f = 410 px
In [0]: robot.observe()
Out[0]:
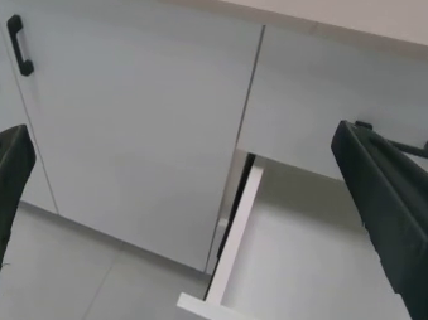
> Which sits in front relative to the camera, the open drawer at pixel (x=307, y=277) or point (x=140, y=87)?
Point (x=140, y=87)
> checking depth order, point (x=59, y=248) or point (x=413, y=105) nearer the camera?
Point (x=413, y=105)
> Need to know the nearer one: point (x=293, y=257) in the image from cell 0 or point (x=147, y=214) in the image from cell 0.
Point (x=293, y=257) in the image from cell 0
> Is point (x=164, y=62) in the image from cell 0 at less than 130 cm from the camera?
Yes
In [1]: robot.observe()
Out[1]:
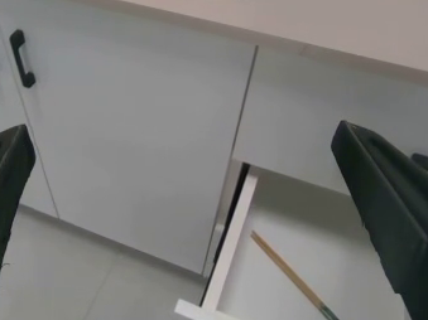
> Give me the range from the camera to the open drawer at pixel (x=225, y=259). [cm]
56.5 cm
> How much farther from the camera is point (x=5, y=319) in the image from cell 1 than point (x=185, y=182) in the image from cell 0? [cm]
19.2 cm
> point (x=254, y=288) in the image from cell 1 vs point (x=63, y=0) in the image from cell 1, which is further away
Point (x=254, y=288) in the image from cell 1
